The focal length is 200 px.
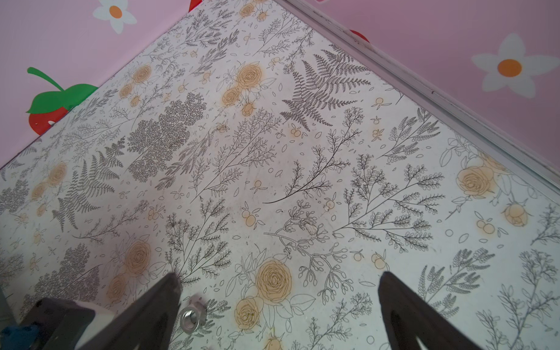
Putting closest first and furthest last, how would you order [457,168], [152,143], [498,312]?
[498,312]
[457,168]
[152,143]

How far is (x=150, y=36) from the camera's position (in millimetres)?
417

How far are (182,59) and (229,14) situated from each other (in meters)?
0.12

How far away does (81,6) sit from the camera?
0.34 m

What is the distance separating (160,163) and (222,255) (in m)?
0.17

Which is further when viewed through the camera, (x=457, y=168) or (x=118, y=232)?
(x=118, y=232)

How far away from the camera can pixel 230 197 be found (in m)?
0.26

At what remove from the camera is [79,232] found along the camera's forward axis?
304 mm

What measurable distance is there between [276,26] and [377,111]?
216 mm

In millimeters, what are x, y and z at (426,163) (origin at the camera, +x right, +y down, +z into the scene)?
(157, -12, 219)

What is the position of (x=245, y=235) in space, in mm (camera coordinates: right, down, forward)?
(-41, 66, 244)

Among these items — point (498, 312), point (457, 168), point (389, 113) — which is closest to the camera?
point (498, 312)

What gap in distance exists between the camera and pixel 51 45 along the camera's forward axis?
0.35m

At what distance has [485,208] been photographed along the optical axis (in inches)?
7.68

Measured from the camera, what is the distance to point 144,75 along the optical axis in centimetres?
37.6

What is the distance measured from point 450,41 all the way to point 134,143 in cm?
45.5

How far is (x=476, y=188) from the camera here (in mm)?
201

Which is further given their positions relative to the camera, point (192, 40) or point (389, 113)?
point (192, 40)

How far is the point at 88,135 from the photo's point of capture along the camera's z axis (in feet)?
1.20

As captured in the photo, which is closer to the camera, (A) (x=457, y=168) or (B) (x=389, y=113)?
(A) (x=457, y=168)

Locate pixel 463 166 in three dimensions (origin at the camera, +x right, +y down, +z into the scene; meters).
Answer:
(0.187, -0.008, 0.209)

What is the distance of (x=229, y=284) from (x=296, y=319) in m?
0.08

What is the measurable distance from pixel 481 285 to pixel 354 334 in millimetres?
117
